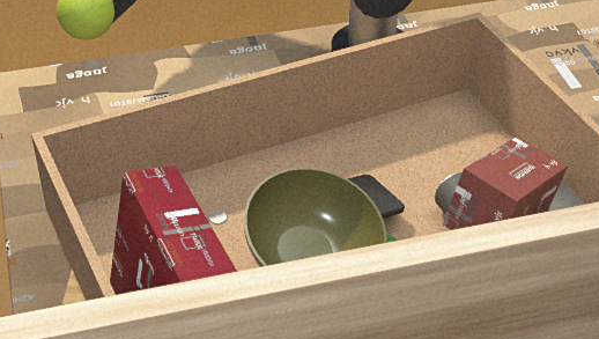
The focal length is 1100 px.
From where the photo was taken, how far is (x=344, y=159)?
1406 millimetres

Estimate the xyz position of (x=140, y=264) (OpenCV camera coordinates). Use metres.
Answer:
(-0.161, 0.096, 1.118)

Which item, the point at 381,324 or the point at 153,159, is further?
the point at 153,159

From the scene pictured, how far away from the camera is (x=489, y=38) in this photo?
1426 mm

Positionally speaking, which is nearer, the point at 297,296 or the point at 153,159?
the point at 297,296

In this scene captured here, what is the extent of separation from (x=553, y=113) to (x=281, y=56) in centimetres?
42.2

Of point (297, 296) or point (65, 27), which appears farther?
point (65, 27)

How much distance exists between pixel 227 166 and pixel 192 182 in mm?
52

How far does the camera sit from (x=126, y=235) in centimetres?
114.7

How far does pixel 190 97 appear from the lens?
51.67 inches

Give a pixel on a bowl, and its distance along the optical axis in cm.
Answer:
[309,216], 122.2 cm

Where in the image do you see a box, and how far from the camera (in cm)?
(504, 185), 112.7 cm

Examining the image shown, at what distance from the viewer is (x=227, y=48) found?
1590 mm

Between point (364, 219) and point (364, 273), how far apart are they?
1.942 feet

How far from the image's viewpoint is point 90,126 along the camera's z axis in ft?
4.182

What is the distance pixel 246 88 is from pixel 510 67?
33.9cm

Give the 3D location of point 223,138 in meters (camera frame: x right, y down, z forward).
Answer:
(-0.094, -0.039, 1.377)

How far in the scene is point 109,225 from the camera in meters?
1.315

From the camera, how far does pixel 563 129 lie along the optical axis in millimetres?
1326
